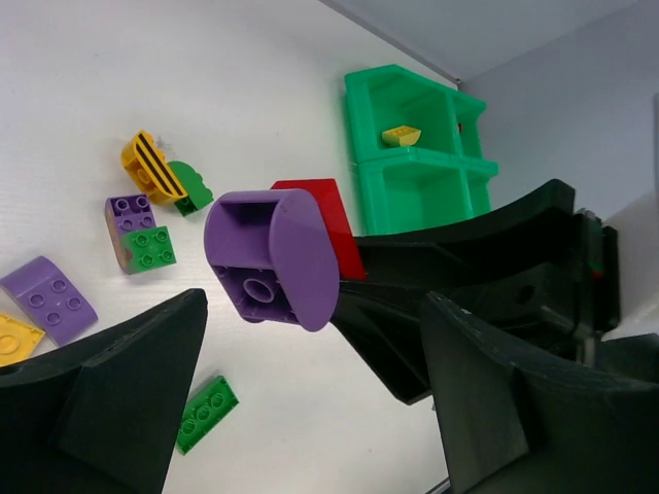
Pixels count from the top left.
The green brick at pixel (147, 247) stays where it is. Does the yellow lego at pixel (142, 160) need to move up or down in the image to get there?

down

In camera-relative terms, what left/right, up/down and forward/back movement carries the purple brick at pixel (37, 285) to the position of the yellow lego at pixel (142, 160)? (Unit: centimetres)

right: 4.9, up: 9.6, forward: 5.0

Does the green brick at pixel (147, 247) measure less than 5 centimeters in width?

Yep

